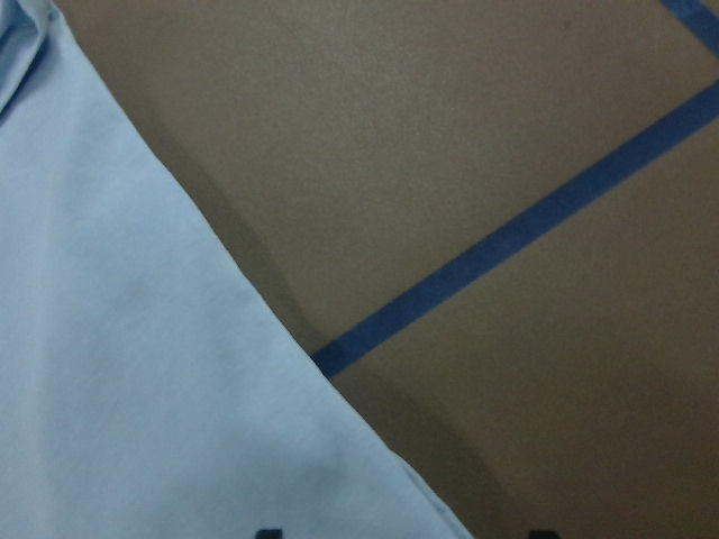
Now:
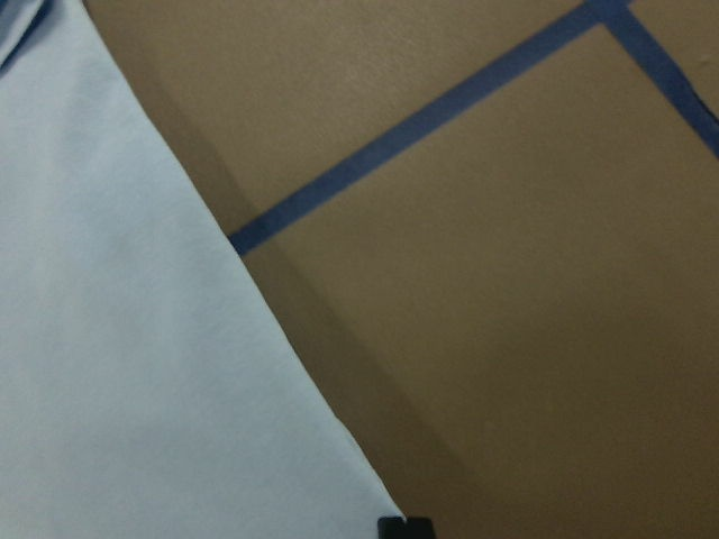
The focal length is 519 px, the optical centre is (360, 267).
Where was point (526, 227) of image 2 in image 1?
[684, 319]
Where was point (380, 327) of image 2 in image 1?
[524, 434]
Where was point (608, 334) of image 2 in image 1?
out of view
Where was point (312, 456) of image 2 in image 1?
out of view
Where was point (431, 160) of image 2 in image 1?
[568, 242]
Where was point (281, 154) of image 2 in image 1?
[395, 236]
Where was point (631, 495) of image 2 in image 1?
out of view
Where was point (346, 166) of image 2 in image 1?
[471, 250]
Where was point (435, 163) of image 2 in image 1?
[573, 246]
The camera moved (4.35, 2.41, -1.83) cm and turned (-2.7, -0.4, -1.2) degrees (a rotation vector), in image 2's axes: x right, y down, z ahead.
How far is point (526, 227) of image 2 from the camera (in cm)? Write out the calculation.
In image 1: (684, 319)
Lens distortion: small
Corrected for the turn = (684, 319) rotated by (2.7, 0.4, 1.2) degrees = (687, 301)
Shift in x = 687 - 526 = 161 px
Pixels from centre = 687 - 360 = 327 px
Depth = (focal length * move right - pixels from centre * move ahead) / shift = (519 * 4.35 - 327 * (-1.83)) / 161 = (2257.65 - (-598.41)) / 161 = 2856.06 / 161 = 17.7 cm
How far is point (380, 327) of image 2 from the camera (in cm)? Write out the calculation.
In image 1: (524, 434)
Lens distortion: small
Corrected for the turn = (524, 434) rotated by (2.7, 0.4, 1.2) degrees = (522, 411)
Shift in x = 522 - 380 = 142 px
Pixels from centre = 522 - 360 = 162 px
Depth = (focal length * move right - pixels from centre * move ahead) / shift = (519 * 4.35 - 162 * (-1.83)) / 142 = (2257.65 - (-296.46)) / 142 = 2554.11 / 142 = 18.0 cm
